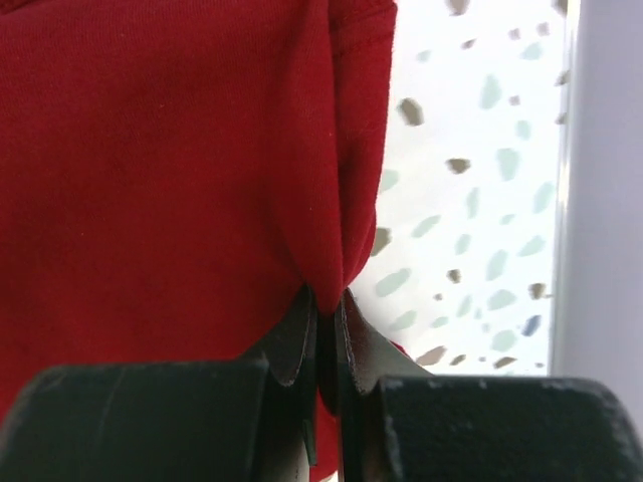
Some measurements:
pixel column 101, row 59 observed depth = 11.4 cm.
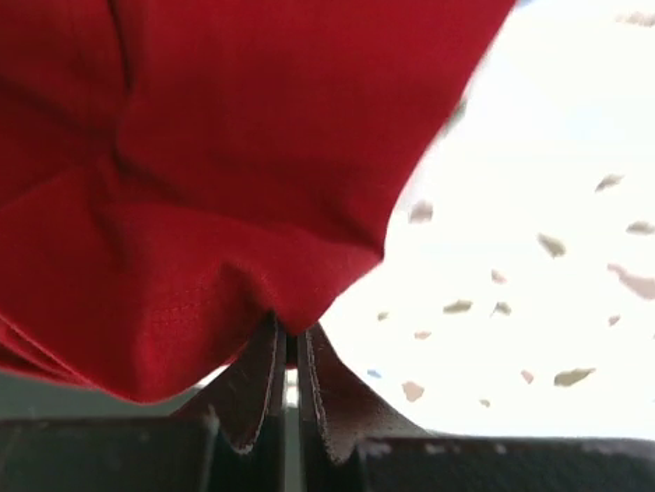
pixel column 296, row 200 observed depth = 18.8 cm.
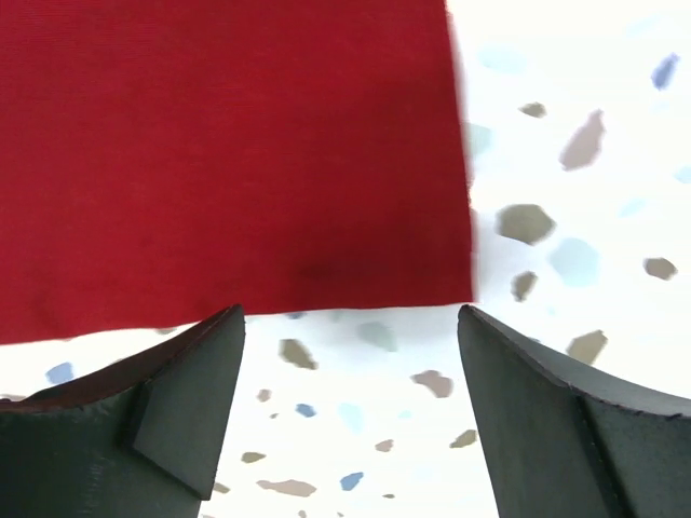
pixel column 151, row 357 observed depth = 9.6 cm.
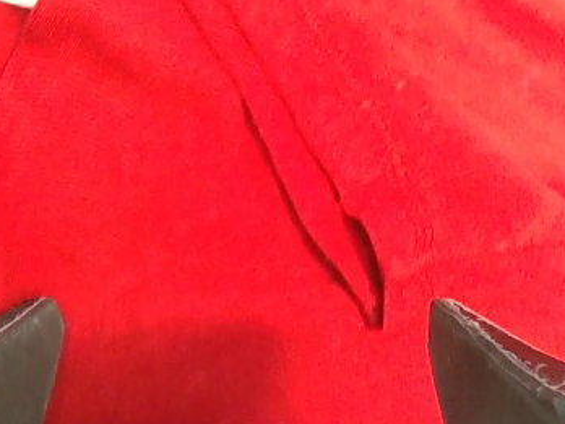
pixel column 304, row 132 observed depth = 19.3 cm.
